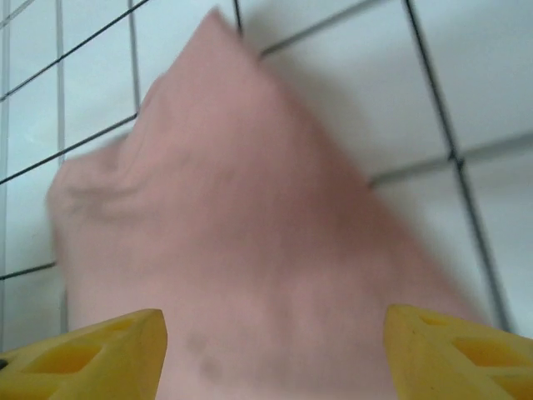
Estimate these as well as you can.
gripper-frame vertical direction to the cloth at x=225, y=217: Down.
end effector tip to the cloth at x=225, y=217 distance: 11.5 centimeters.
